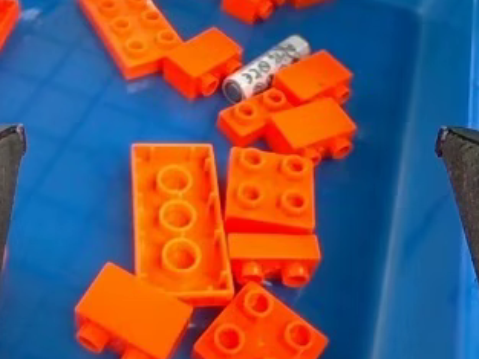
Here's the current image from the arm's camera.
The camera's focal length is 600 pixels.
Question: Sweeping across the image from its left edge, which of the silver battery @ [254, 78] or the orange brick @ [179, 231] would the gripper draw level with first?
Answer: the orange brick

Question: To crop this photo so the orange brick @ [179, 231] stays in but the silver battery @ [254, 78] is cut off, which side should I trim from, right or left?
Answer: right

